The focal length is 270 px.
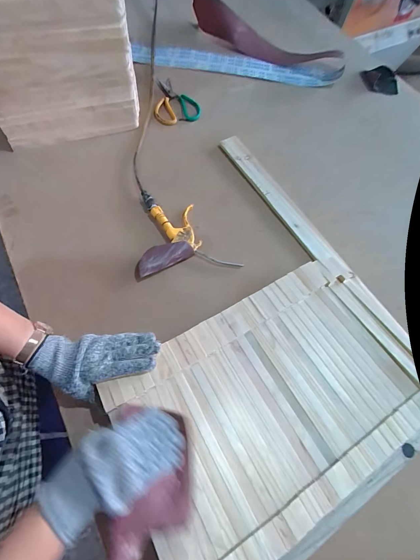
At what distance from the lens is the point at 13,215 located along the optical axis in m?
0.546

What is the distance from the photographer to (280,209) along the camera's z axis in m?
0.643

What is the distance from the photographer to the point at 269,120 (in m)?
0.804

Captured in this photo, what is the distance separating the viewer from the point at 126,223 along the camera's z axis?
1.923 ft

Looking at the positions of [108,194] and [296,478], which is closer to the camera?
[296,478]

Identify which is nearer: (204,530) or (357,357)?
(204,530)

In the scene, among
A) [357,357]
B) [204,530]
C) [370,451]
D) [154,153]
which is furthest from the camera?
[154,153]

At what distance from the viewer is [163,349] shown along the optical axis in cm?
42.5

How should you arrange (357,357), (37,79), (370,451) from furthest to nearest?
1. (37,79)
2. (357,357)
3. (370,451)

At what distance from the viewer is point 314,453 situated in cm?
37.4

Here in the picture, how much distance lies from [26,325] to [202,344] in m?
0.260

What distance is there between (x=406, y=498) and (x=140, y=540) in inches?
19.23

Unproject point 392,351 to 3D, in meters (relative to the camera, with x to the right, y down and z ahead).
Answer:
(0.310, 0.122, 0.459)

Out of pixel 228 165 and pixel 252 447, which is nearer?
pixel 252 447

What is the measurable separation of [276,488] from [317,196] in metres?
0.605

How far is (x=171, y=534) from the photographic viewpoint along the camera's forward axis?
0.320m

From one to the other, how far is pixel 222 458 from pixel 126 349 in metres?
0.206

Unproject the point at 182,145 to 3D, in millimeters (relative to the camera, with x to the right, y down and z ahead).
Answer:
(-74, -356, 713)

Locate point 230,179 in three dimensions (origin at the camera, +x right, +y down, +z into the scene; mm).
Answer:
(49, -249, 667)

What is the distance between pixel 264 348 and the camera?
45.0 cm

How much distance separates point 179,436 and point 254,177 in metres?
0.581

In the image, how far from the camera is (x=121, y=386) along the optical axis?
15.59 inches

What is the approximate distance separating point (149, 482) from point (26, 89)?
0.734 metres
